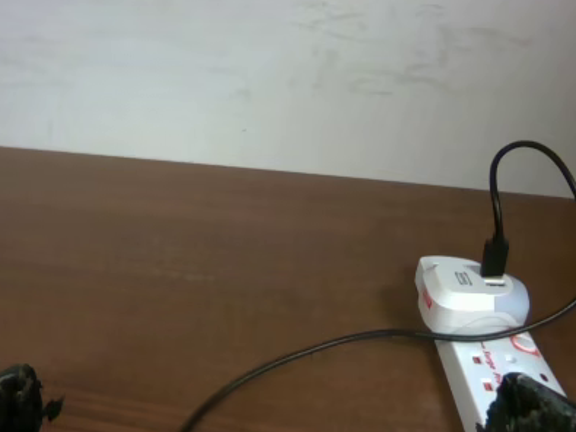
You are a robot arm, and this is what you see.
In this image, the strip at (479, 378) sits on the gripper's right.
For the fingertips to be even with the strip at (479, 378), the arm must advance 16 cm.
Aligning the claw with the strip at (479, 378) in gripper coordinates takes 13 cm right and 14 cm down.
